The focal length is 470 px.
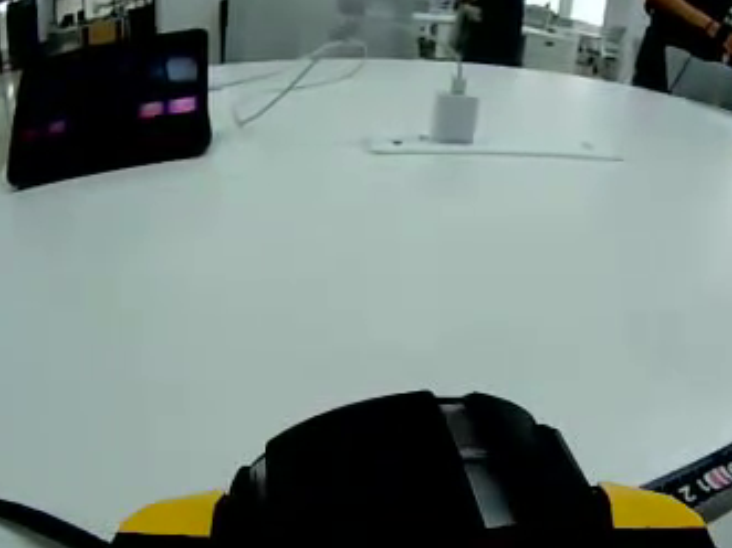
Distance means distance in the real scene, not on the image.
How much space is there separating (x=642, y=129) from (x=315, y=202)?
597 mm

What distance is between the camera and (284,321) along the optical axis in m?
0.237

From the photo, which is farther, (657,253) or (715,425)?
(657,253)

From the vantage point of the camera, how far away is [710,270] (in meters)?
0.290

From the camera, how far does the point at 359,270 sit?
276 millimetres

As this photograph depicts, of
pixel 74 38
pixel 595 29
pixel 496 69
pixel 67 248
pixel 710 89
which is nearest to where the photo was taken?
pixel 67 248

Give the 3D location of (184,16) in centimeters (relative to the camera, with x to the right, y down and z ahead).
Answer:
(-189.4, -255.7, 395.2)

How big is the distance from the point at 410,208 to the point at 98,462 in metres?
0.269

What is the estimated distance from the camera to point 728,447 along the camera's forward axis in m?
0.145

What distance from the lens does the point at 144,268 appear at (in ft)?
0.896

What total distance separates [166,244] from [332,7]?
92.9cm

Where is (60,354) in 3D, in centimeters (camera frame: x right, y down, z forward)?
(-16.3, 4.1, 20.7)

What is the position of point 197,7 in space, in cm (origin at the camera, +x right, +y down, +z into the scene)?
(-176.3, -264.5, 395.1)

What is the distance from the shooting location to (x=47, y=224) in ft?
1.067

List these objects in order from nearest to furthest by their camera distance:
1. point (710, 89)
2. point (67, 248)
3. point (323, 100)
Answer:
point (67, 248) < point (323, 100) < point (710, 89)

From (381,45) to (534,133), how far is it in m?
0.659

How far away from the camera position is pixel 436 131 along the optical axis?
0.463 m

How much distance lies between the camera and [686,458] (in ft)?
0.529

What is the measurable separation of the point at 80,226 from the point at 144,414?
0.214 m

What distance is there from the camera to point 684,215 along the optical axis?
371 mm

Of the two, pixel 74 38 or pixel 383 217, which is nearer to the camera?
pixel 383 217

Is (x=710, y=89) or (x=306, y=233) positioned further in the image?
(x=710, y=89)

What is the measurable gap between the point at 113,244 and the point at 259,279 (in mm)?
124
